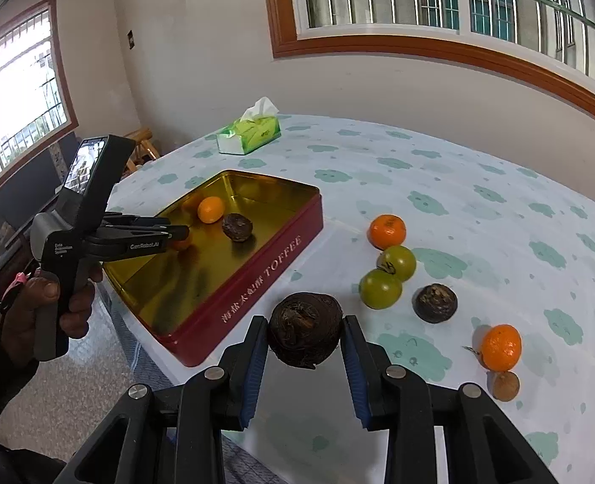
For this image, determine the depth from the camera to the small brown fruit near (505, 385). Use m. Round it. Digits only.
0.13
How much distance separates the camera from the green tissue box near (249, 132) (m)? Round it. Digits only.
0.54
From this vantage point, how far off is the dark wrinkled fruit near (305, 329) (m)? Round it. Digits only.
0.11
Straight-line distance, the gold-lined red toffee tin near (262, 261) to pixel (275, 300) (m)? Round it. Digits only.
0.04
